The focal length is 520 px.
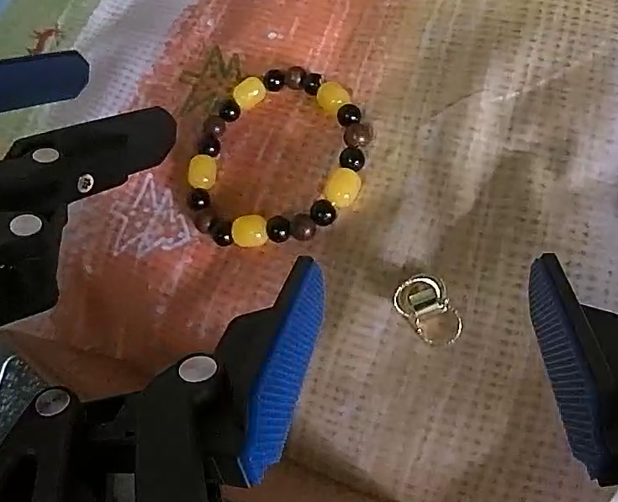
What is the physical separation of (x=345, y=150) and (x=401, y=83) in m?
0.036

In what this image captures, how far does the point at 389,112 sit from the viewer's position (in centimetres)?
19.5

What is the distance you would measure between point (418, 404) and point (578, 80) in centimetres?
13.3

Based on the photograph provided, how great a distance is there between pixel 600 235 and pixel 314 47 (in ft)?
0.469

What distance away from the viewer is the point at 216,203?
0.210m

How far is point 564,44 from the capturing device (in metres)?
0.173

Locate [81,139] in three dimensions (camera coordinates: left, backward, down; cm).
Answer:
(6.1, -12.5, -2.6)

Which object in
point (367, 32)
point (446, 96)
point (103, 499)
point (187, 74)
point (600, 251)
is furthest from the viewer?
point (187, 74)

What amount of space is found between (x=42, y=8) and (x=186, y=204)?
20.1cm

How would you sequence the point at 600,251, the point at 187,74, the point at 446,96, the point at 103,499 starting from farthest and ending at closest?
the point at 187,74, the point at 446,96, the point at 600,251, the point at 103,499

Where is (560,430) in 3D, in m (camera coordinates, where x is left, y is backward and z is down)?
(-0.076, -0.146, 0.061)

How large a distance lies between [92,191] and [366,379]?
0.345ft

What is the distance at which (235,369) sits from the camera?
90mm

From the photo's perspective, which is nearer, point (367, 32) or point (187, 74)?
point (367, 32)

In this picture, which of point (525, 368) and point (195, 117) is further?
point (195, 117)

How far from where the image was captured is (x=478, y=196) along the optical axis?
175mm

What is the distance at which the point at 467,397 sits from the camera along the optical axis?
0.526 feet

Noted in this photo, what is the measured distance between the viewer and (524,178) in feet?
0.555

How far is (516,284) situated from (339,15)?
14.0 centimetres

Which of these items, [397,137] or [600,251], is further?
[397,137]

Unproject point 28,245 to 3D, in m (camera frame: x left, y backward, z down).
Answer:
(0.055, -0.089, 0.002)

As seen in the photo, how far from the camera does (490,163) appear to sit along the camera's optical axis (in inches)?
6.89

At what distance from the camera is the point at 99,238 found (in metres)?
0.220
